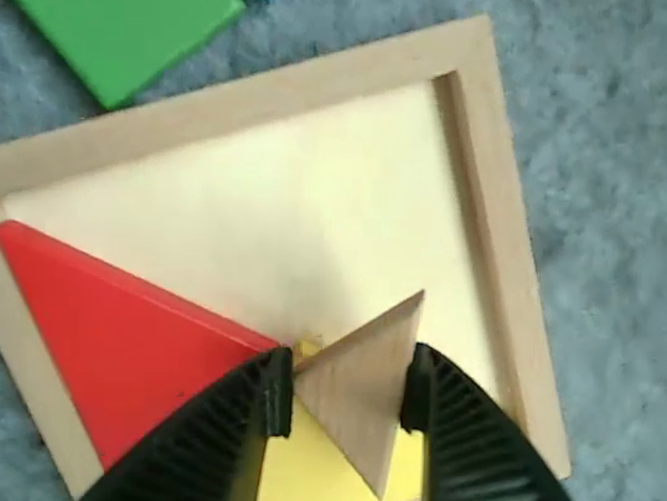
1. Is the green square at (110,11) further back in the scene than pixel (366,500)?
No
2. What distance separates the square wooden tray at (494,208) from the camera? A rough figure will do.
That's 0.13 m.
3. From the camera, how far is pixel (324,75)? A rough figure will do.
0.12 m.
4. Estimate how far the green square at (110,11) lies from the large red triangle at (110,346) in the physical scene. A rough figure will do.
Straight line: 0.07 m.
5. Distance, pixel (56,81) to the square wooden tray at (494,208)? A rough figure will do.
0.10 m
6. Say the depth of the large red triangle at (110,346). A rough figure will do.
It's roughly 0.12 m from the lens.
